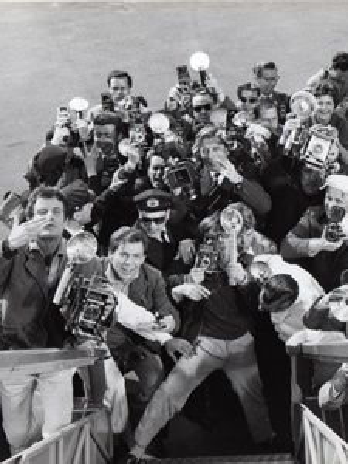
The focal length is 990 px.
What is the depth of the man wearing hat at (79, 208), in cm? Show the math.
Edge pixels: (75, 180), (82, 231)
Actual size ~ 24.4 cm
Size in the image = sqrt((82 - 75)**2 + (231 - 180)**2) = 51 px
Distance = focal length * actual size / size in the image = 990 * 24.4 / 51 = 473.6 cm
